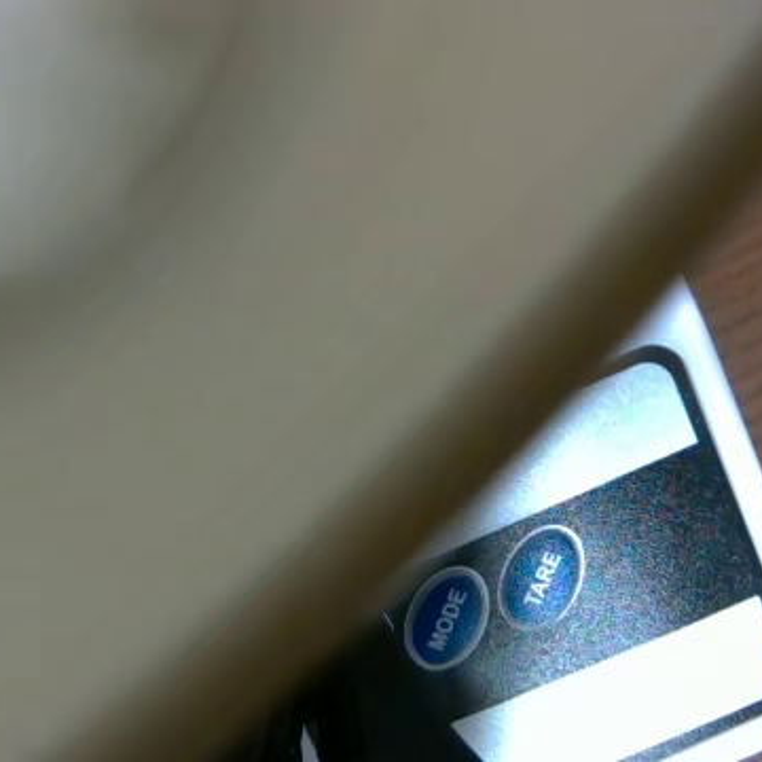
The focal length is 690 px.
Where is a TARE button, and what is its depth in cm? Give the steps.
Pixel: (545, 570)
Endpoints: (517, 627), (566, 529)
Apparent size = sqrt((566 - 517)^2 + (627 - 529)^2) = 110 px
Actual size: about 1.5 cm
Distance from the camera = focal length * actual size / apparent size = 690 * 1.5 / 110 = 9.4 cm
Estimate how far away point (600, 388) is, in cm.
9.4
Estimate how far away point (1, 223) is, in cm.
9.4
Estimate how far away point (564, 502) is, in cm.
9.4
